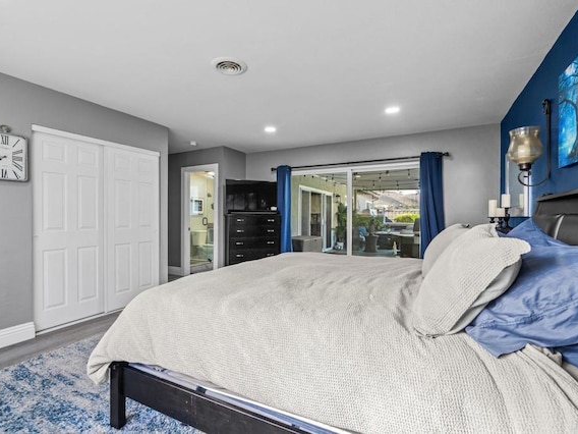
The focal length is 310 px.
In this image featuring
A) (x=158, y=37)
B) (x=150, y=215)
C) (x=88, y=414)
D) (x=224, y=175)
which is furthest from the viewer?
(x=224, y=175)

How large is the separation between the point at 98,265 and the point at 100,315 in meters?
0.58

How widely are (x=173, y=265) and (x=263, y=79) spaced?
172 inches

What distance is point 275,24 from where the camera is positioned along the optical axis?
6.73 feet

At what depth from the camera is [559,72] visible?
2240 millimetres

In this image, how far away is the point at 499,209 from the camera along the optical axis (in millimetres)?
3100

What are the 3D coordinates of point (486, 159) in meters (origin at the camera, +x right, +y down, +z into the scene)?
(2.70, -0.79, 4.32)

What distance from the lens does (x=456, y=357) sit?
3.10 feet

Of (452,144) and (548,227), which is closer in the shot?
(548,227)

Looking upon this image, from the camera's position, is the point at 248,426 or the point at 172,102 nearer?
the point at 248,426

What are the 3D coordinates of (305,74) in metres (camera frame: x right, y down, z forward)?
(0.15, -1.28, 2.78)

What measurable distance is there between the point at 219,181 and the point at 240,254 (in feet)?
4.50

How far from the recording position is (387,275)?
2051 millimetres

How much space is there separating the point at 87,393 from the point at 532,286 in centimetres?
240

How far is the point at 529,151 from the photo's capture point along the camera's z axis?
2324 millimetres

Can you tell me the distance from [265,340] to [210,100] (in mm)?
2921

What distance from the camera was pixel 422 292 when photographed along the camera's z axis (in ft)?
4.11

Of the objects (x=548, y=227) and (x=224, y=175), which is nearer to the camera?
(x=548, y=227)

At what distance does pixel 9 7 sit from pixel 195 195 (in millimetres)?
5773

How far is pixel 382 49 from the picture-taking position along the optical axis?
93.1 inches

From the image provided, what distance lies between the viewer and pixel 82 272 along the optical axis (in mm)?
3295

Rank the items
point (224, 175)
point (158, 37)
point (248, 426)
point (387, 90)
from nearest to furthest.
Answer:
point (248, 426) < point (158, 37) < point (387, 90) < point (224, 175)

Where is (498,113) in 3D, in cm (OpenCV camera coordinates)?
(252, -125, 382)
